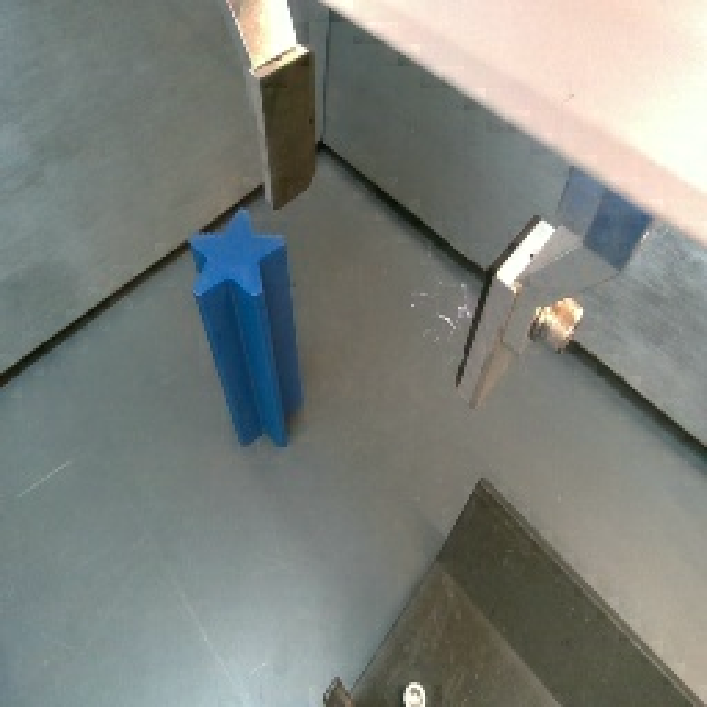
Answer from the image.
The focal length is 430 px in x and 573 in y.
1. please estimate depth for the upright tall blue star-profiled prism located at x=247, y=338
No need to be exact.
20 cm
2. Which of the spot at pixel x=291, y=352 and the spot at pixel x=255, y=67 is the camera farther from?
the spot at pixel x=291, y=352
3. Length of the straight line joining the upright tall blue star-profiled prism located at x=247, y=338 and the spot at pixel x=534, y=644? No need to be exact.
17 cm
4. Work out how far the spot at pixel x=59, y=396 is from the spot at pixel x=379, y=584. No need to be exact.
22 cm
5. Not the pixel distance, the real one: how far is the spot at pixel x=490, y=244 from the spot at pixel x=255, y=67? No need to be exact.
24 cm
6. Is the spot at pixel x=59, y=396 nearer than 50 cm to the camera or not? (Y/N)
Y
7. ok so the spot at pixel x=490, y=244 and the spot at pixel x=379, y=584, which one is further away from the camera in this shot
the spot at pixel x=490, y=244
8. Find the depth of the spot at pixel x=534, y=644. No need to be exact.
20 cm
